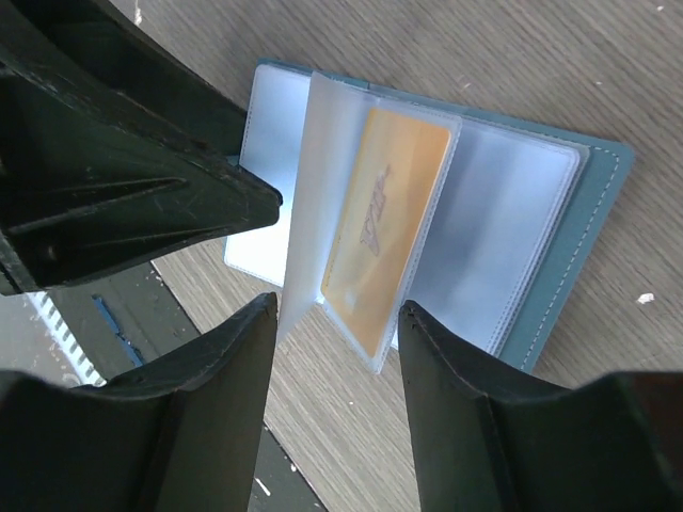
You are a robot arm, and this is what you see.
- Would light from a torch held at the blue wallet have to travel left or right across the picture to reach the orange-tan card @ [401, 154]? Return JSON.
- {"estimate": "left"}
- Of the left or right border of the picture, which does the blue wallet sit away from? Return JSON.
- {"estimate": "left"}
